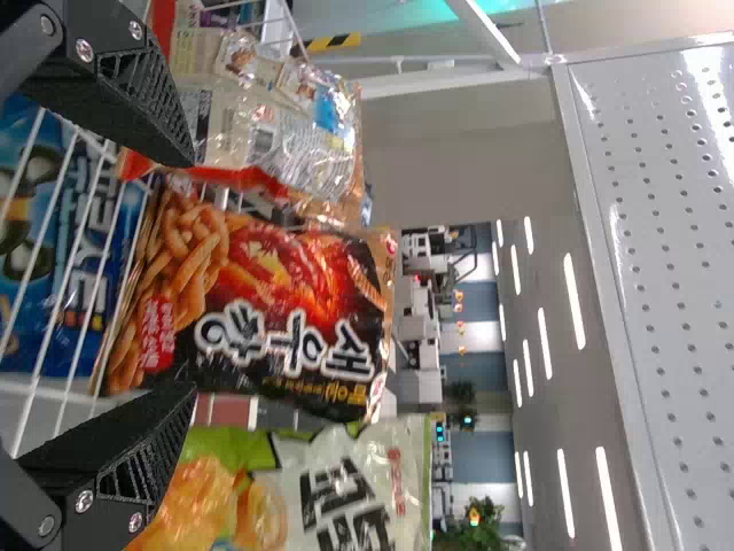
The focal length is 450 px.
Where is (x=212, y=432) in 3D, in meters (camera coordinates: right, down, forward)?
(-0.112, 0.112, 0.315)

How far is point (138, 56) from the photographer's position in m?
0.13

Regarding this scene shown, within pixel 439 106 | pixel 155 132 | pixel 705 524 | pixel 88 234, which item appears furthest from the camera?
pixel 439 106

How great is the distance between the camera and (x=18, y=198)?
35.0cm

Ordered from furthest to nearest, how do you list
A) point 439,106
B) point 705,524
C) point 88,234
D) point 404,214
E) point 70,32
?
point 404,214, point 439,106, point 88,234, point 705,524, point 70,32

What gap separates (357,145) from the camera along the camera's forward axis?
16.70 inches

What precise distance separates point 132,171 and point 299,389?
0.648ft

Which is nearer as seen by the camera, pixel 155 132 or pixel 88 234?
pixel 155 132

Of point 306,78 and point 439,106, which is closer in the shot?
point 306,78

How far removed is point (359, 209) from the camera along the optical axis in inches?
17.55

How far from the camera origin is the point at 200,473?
11.40 inches

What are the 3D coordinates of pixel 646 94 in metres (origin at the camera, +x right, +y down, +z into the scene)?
(0.253, -0.165, 0.413)

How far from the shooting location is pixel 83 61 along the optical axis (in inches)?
4.33

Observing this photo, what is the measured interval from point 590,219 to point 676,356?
0.12 m

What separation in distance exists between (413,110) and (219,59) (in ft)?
5.48

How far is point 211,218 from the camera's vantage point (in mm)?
339

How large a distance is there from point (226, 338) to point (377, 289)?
0.408ft

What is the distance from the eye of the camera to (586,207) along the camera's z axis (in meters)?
0.38

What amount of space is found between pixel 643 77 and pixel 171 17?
421 millimetres

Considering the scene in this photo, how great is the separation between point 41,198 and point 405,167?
70.50 inches

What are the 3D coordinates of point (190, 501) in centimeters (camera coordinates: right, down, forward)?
(-11.2, 14.2, 27.8)

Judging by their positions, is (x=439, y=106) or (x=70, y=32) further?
(x=439, y=106)

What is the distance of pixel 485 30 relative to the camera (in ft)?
1.36
